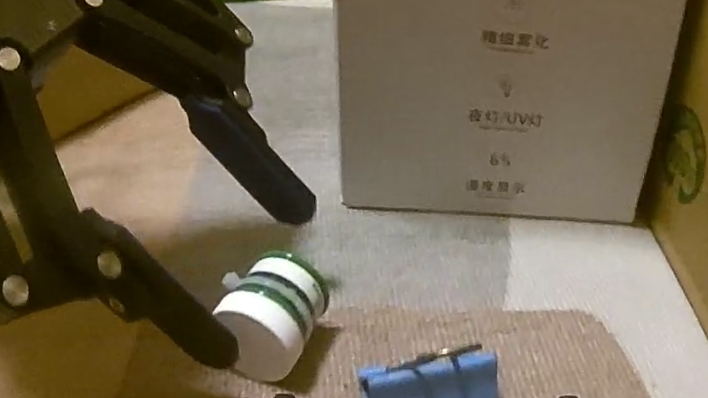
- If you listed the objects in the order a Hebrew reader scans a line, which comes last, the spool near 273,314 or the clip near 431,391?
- the spool
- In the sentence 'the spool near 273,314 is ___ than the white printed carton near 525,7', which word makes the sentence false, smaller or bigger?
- bigger
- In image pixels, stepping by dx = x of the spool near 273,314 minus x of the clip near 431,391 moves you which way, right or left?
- left
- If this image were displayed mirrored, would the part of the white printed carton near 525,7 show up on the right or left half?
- left
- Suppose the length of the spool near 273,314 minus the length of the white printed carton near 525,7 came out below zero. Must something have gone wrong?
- no
